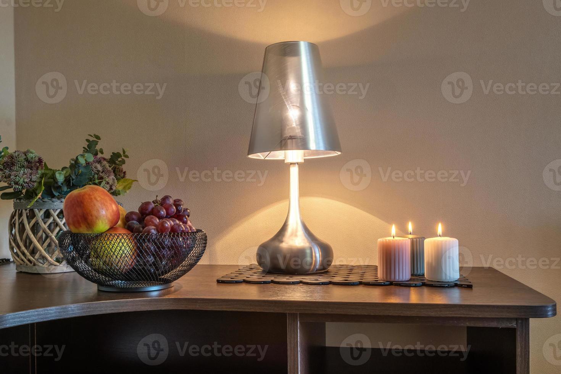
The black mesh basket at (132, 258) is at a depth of 1039 mm.
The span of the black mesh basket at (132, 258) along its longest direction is 207 mm.
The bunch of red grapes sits 1098 mm from the camera.
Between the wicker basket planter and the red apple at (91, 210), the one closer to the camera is the red apple.
